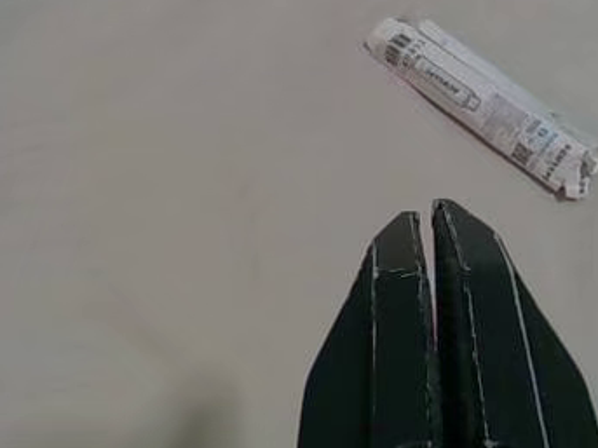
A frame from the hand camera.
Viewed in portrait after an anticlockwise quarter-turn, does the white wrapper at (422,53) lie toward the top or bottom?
top

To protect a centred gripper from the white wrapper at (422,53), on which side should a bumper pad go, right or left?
right

